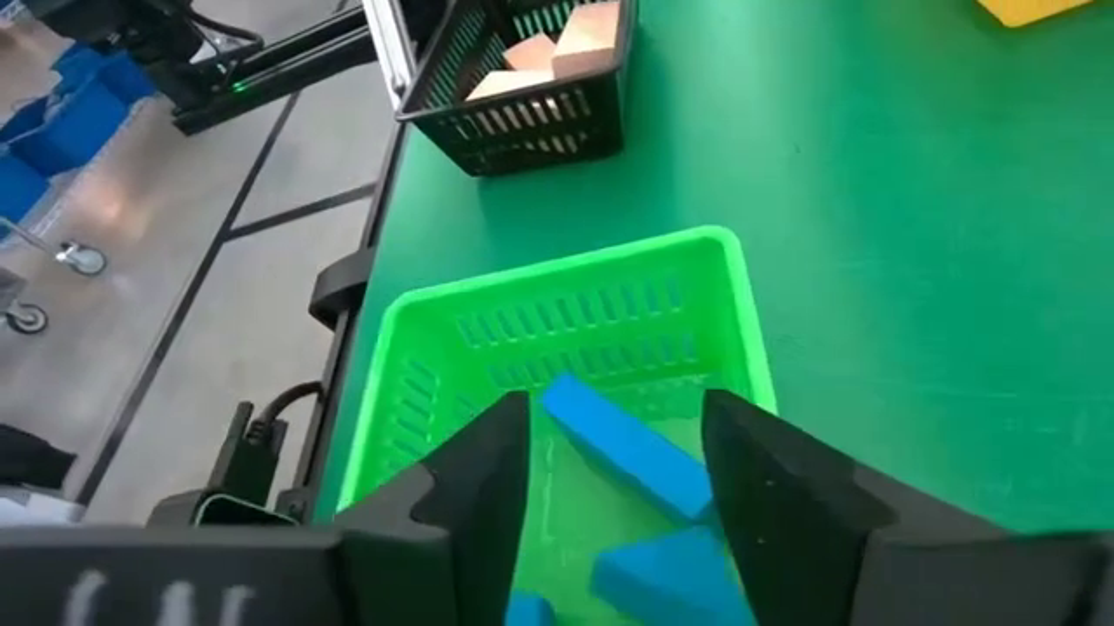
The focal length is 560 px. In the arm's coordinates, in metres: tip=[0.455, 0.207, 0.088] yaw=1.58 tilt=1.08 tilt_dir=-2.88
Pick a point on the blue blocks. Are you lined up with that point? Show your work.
Blue blocks: at (622, 456)
Going straight down, the gripper lands at: (682, 498)
Gap right in the picture ≈ -0.015 m
Gap up in the picture ≈ 0.014 m
Picture right, in the arm's axes = (cos(yaw), sin(yaw)) = (cos(1.58), sin(1.58)) = (-0.009, 1.000)
Picture up, in the arm's axes = (-sin(yaw), cos(yaw)) = (-1.000, -0.009)
Move = gap right · picture right + gap up · picture up = -0.015 · (-0.009, 1.000) + 0.014 · (-1.000, -0.009) = (-0.014, -0.015) m
Target = tip + move = (0.455, 0.207) + (-0.014, -0.015) = (0.441, 0.192) m
Length of the move = √((-0.014)² + (-0.015)²) = 0.021 m
Lined up (within 0.02 m)? 0.021 ≥ 0.02, so no
